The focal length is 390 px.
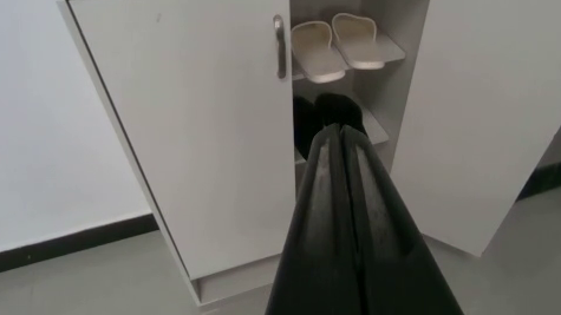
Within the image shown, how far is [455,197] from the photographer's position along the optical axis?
2.444ft

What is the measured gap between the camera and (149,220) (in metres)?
1.028

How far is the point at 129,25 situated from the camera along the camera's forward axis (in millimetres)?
426

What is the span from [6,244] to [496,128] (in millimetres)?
1091

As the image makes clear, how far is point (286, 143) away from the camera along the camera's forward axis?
0.619 metres

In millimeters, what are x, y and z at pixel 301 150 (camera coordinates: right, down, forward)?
(43, -14, 772)

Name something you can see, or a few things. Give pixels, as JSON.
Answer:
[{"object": "black slippers", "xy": [328, 115]}]

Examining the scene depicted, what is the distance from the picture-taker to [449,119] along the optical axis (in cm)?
64.3

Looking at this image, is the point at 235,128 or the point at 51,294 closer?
the point at 235,128

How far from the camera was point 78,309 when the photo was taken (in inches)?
36.73

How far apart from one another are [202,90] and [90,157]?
0.476 meters

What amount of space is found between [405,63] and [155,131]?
1.407ft

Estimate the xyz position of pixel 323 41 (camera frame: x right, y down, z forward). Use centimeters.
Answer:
(7.3, -19.7, 65.6)

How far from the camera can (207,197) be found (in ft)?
2.129

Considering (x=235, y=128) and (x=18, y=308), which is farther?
(x=18, y=308)

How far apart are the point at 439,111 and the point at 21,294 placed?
40.29 inches

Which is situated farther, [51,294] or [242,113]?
[51,294]

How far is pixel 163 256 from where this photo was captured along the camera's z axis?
101.0 centimetres
